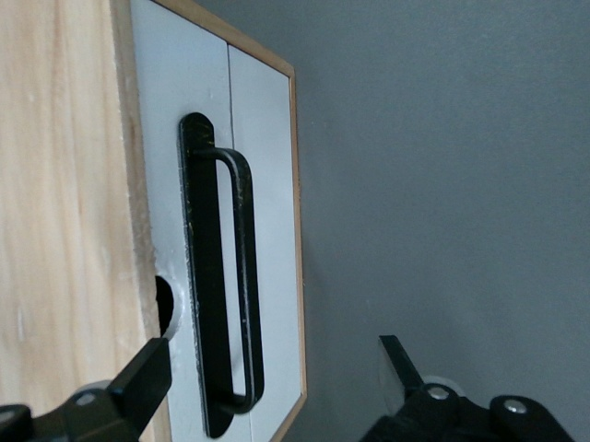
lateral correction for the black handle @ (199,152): 4.7 cm to the left
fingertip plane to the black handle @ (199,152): 5.2 cm
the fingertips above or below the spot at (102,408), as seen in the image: above
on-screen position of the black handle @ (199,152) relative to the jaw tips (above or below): above
